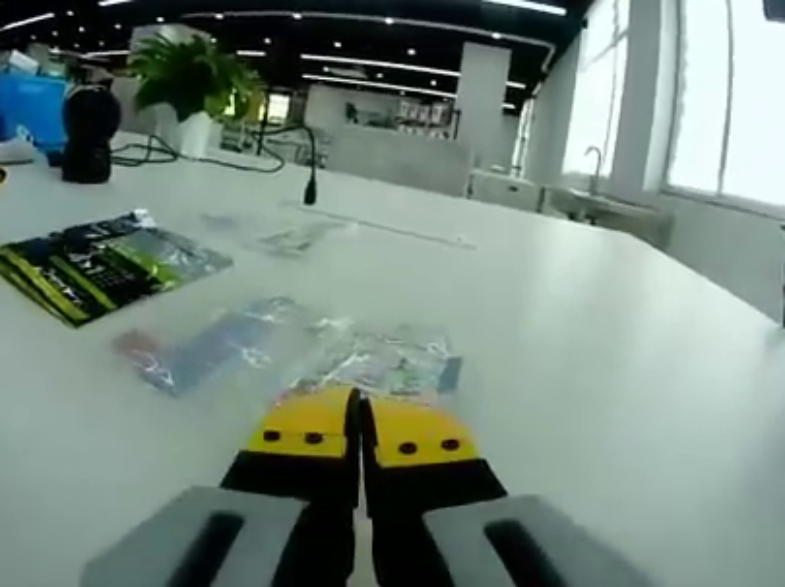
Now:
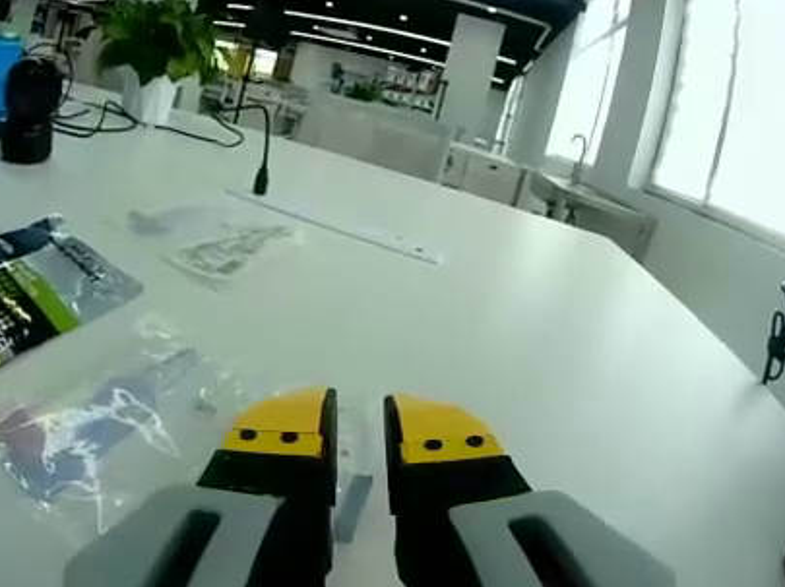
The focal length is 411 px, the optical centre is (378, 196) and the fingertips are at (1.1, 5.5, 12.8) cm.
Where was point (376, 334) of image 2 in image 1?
[435, 292]
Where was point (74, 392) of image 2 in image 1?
[188, 327]
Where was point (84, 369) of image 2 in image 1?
[192, 312]
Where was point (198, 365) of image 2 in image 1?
[292, 309]
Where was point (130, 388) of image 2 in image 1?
[234, 326]
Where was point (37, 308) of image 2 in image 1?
[143, 271]
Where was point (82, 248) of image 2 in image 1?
[170, 234]
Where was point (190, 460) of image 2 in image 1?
[288, 380]
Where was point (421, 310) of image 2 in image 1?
[468, 278]
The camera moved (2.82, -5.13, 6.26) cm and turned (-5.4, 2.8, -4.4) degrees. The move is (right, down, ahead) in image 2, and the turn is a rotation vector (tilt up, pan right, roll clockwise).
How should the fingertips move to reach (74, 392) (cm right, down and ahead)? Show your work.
Match in image 1: (188, 327)
Lens distortion: too large to triangulate
Depth: about 14.5 cm
Right of the camera: about -15.2 cm
Down from the camera: about 9.8 cm
Offset = (right, down, depth) - fingertips = (-15.2, 9.8, 14.5) - (1.1, 5.5, 12.8) = (-16.3, 4.3, 1.7) cm
Would closing now pinch that exact spot? no
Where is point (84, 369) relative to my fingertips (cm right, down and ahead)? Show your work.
Match in image 1: (192, 312)
Lens distortion: too large to triangulate
Depth: about 16.3 cm
Right of the camera: about -15.7 cm
Down from the camera: about 9.2 cm
Offset = (right, down, depth) - fingertips = (-15.7, 9.2, 16.3) - (1.1, 5.5, 12.8) = (-16.8, 3.7, 3.5) cm
Would closing now pinch that exact spot? no
